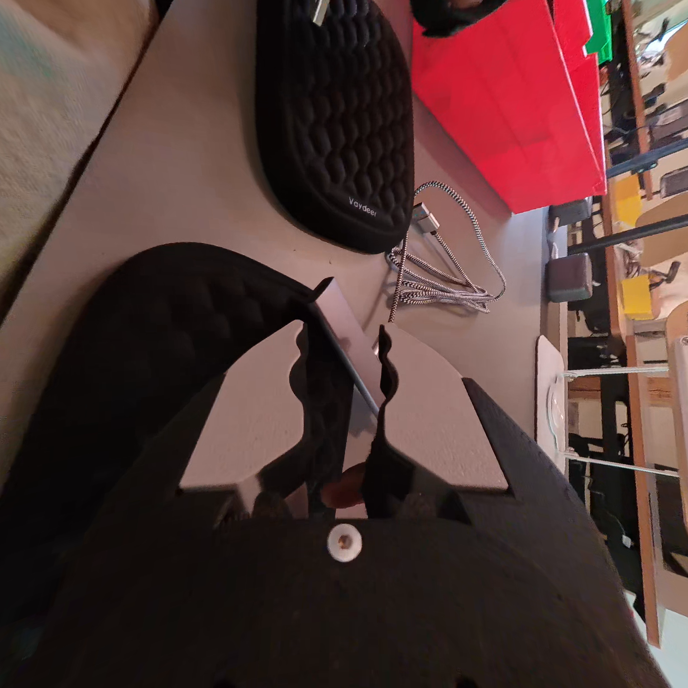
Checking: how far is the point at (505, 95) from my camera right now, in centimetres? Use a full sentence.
The distance from the camera to the point at (505, 95) is 25.5 centimetres.
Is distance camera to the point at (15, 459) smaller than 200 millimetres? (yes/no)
yes
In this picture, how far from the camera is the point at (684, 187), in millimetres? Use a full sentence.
The depth of the point at (684, 187) is 2086 millimetres.
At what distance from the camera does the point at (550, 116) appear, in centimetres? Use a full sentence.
In this image, the depth of the point at (550, 116) is roughly 26.8 centimetres.
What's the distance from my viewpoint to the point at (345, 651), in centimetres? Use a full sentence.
The camera sees the point at (345, 651) at a depth of 3.9 centimetres.
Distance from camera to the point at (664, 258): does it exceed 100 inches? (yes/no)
no
